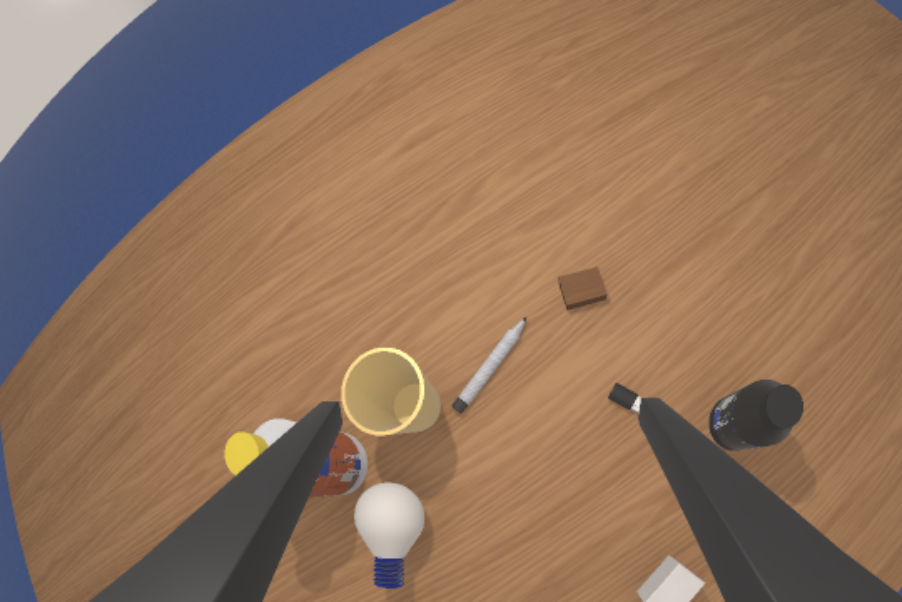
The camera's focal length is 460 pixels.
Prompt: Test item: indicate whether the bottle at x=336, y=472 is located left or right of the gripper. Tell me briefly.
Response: Left for the bottle at x=336, y=472.

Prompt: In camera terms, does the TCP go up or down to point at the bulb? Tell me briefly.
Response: Shift down, then it points at the bulb.

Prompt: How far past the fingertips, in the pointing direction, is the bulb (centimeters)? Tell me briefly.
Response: Something like 17.0cm.

